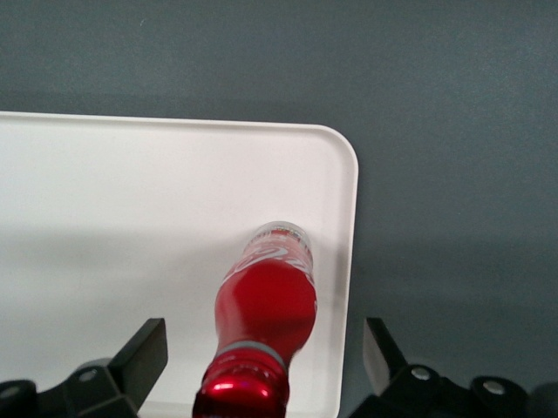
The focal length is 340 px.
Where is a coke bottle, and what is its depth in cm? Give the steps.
Pixel: (266, 305)
Endpoints: (215, 315), (309, 335)
Span in pixels = sqrt((309 - 215)**2 + (335 - 315)**2) = 96 px
True span ~ 4.3 cm
Distance = focal length * true span / span in pixels = 340 * 4.3 / 96 = 15.2 cm
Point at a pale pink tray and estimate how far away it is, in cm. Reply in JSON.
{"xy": [132, 200], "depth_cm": 28.1}
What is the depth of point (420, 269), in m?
0.282
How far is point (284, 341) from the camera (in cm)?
13.0
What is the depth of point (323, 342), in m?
0.290
